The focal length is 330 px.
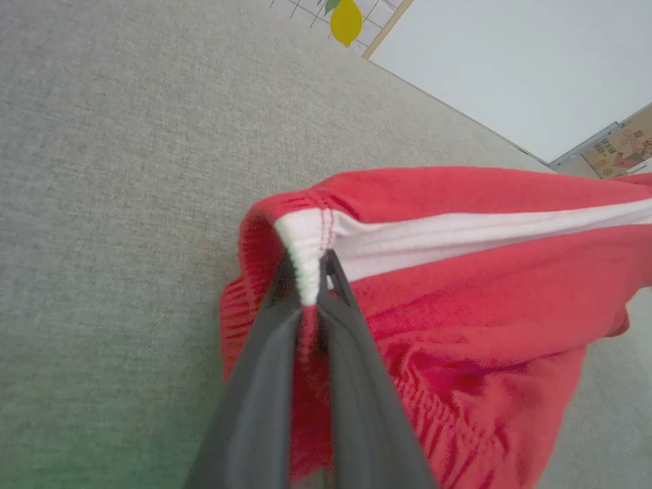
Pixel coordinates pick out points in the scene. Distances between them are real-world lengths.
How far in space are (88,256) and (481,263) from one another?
0.165 meters

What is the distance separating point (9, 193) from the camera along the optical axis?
9.3cm

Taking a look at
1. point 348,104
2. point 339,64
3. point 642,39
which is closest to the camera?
point 348,104

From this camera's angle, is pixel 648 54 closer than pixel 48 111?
No

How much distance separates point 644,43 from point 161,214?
1526 millimetres

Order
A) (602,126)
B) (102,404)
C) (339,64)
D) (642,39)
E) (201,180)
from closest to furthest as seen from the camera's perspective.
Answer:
(102,404) → (201,180) → (339,64) → (642,39) → (602,126)

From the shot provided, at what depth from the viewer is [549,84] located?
114.4 cm

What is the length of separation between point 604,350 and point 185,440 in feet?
1.081

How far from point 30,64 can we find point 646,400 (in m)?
0.475

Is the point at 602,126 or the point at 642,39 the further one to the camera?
the point at 602,126

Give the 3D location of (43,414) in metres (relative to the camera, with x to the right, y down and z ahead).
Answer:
(-0.073, 0.045, 0.079)

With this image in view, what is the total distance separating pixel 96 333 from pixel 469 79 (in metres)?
1.268

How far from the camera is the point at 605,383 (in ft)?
0.861

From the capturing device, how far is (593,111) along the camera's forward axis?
127.5 centimetres

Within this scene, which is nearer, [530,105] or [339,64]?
[339,64]

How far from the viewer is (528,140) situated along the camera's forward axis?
4.527ft

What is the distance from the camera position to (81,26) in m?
0.136

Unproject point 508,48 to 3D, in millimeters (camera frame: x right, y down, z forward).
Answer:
(545, -588, 1008)

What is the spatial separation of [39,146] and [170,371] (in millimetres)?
90

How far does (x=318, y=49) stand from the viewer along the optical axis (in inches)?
10.21

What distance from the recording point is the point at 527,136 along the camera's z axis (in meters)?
1.359

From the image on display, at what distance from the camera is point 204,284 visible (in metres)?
0.118

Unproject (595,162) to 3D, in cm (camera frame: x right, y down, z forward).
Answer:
(179.4, -54.9, 231.0)
